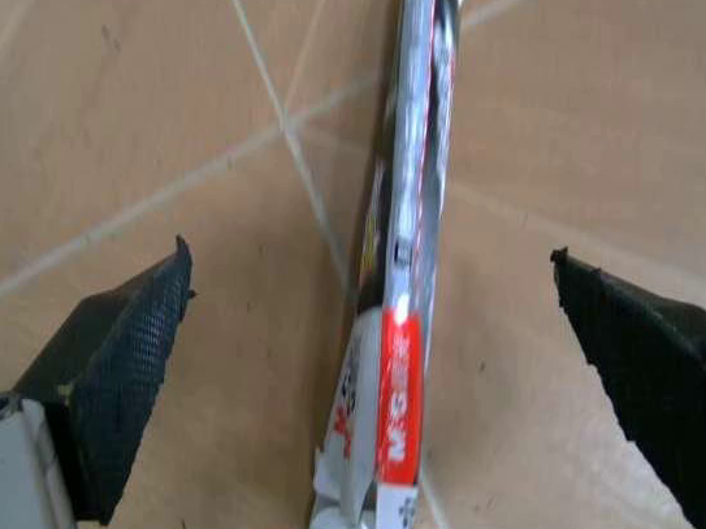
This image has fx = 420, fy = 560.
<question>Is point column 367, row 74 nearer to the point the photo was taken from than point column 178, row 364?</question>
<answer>No.</answer>
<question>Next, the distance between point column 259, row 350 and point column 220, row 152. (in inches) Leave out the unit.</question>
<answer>2.8</answer>
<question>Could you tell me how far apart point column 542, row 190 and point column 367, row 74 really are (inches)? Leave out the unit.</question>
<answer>3.5</answer>
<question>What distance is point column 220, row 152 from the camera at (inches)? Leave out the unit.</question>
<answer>7.4</answer>
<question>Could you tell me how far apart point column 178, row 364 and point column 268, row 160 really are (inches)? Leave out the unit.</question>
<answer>3.0</answer>
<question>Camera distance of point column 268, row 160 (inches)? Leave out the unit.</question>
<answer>7.4</answer>
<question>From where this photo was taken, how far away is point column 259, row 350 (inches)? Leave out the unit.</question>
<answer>6.6</answer>
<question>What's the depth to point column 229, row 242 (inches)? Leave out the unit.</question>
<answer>7.0</answer>
